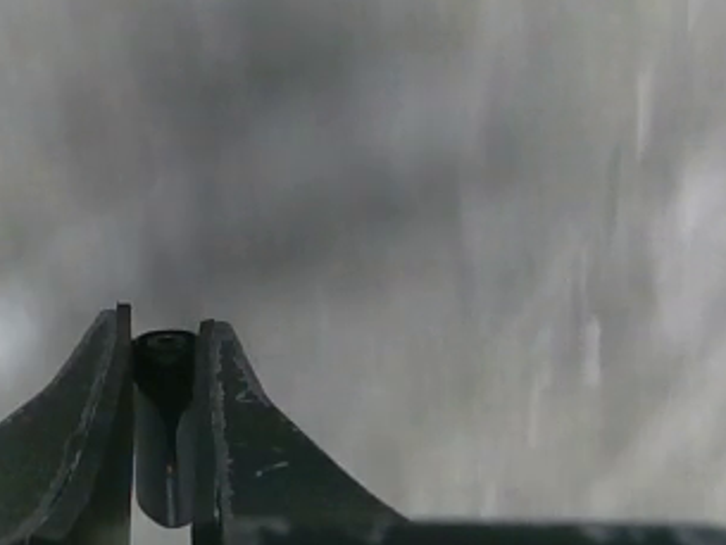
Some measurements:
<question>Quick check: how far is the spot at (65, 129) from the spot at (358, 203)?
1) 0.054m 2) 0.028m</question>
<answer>1</answer>
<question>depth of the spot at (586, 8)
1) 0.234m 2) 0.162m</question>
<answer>2</answer>
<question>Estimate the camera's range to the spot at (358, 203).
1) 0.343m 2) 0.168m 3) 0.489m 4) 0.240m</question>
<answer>2</answer>
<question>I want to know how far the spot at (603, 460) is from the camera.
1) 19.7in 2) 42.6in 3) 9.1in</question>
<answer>3</answer>
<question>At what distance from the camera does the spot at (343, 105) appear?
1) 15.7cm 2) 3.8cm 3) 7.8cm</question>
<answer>1</answer>
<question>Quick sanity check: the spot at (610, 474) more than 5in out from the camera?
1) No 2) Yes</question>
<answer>2</answer>
